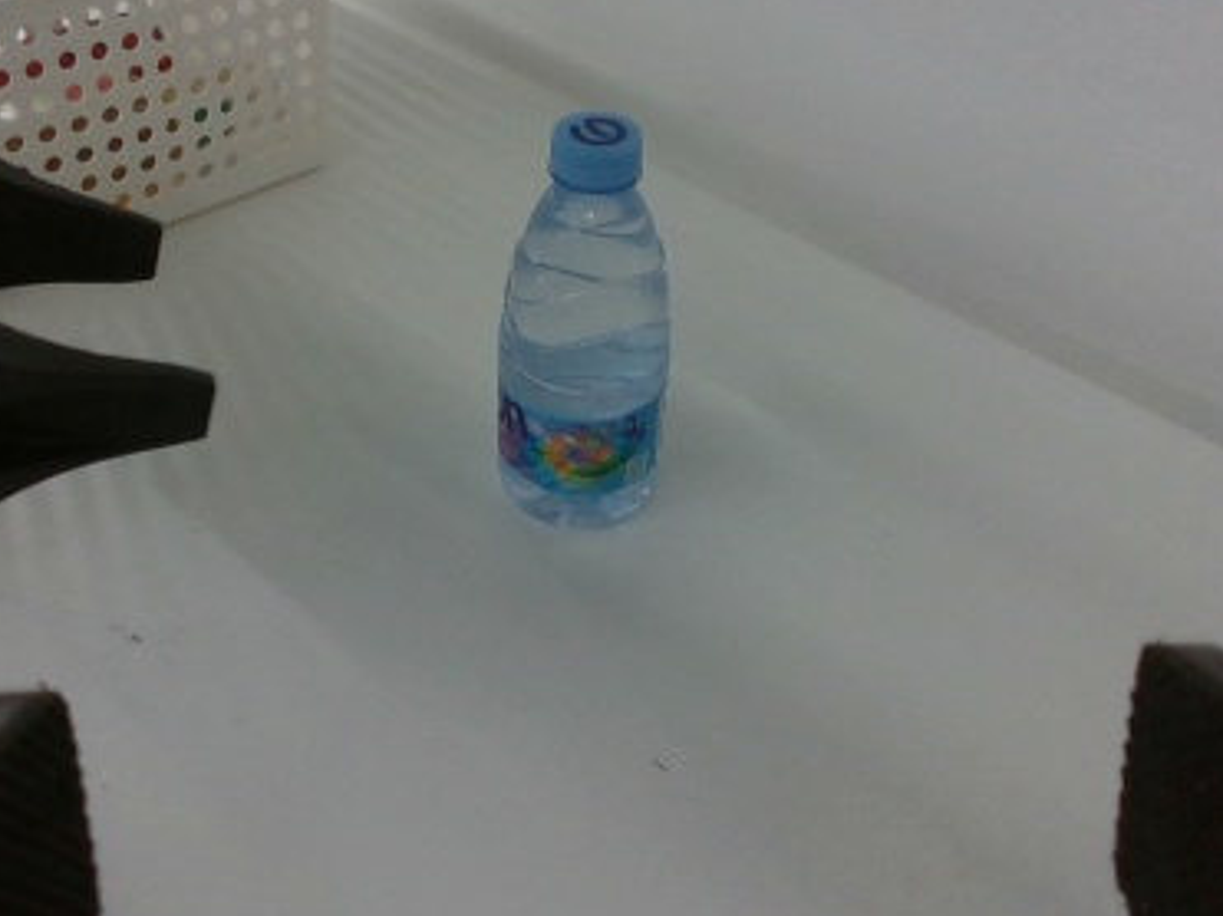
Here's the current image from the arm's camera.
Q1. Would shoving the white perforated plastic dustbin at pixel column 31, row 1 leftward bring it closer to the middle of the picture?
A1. no

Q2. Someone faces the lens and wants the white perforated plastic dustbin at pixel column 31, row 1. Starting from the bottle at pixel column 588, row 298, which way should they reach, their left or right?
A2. right

